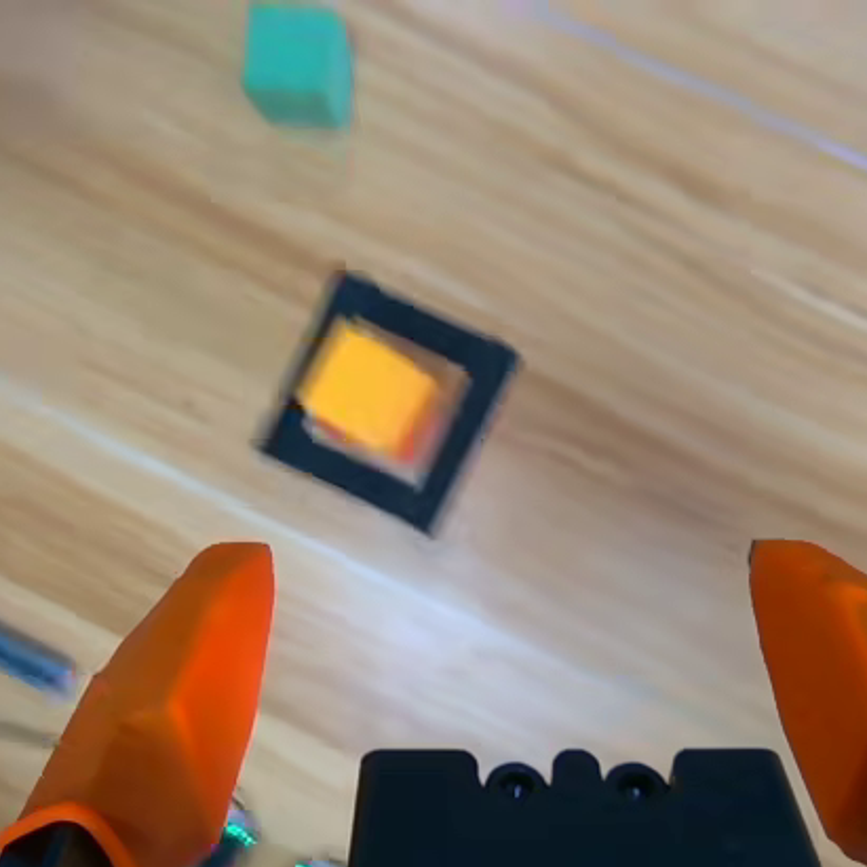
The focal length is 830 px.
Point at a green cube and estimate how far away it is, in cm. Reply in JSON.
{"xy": [300, 58], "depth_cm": 36.7}
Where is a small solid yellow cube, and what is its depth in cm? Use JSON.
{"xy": [365, 391], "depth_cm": 33.4}
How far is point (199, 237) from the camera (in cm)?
41.5
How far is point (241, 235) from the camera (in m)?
0.414
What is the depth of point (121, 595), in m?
0.426
